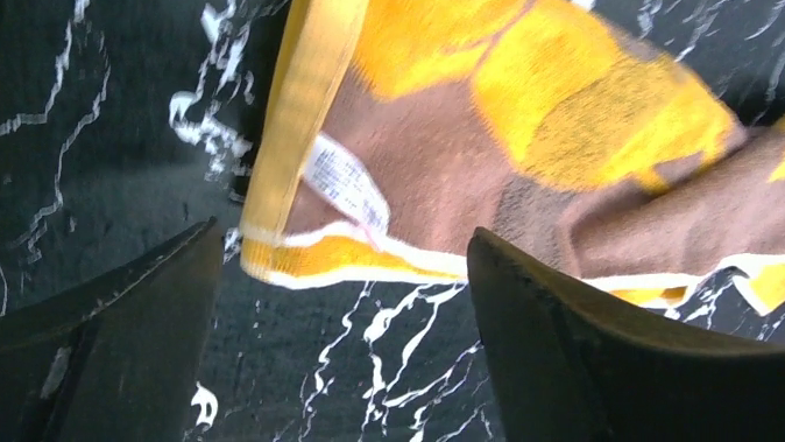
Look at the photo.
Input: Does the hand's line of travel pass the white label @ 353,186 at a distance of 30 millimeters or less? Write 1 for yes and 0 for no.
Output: 1
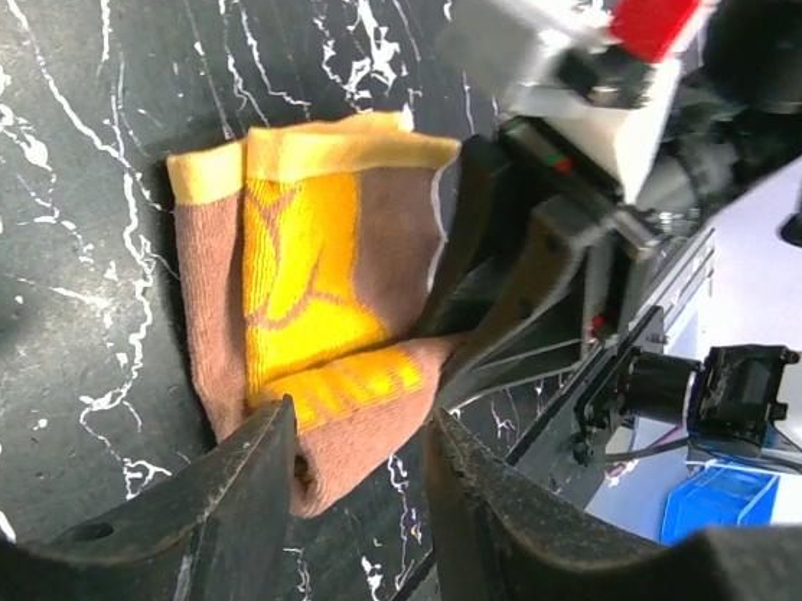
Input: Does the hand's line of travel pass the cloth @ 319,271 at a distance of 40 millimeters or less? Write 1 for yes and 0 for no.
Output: 0
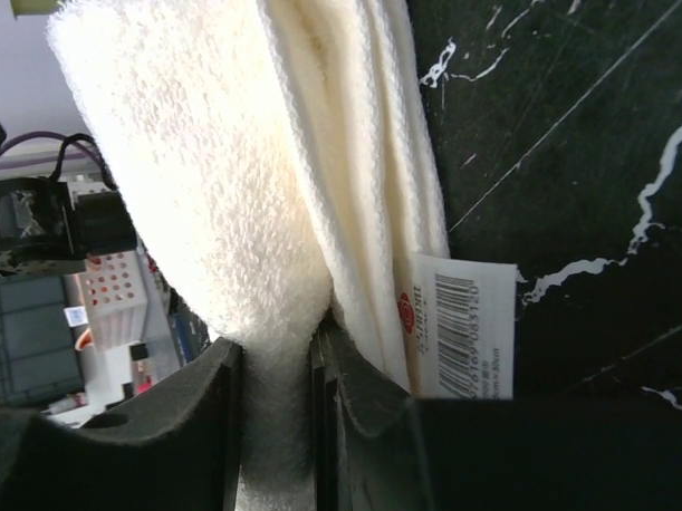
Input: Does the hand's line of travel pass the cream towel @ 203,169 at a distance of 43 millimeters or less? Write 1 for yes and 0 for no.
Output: 0
